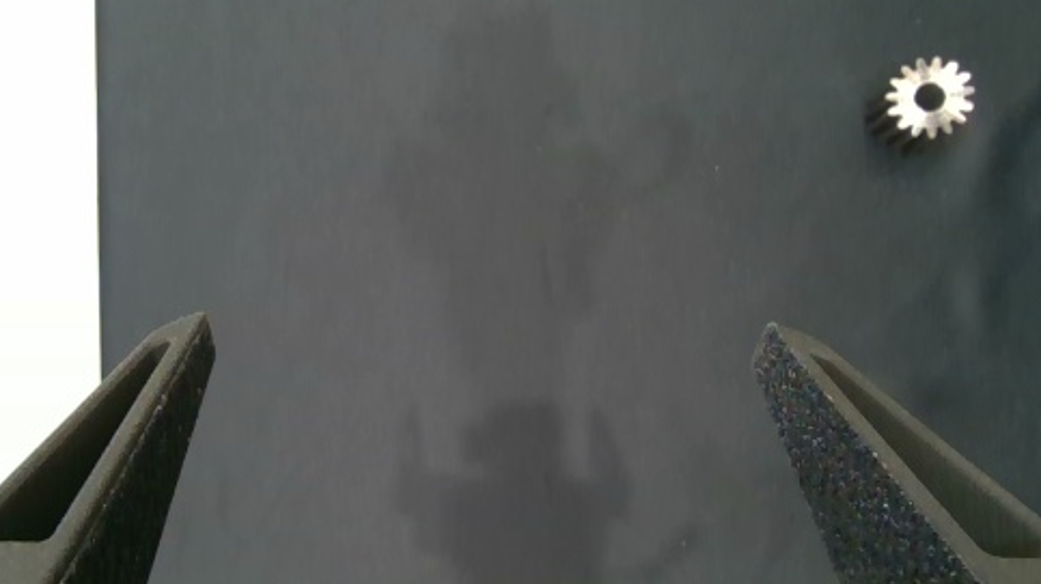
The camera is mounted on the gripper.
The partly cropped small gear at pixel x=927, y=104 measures 4 cm across.
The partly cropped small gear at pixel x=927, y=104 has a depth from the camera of 37 cm.
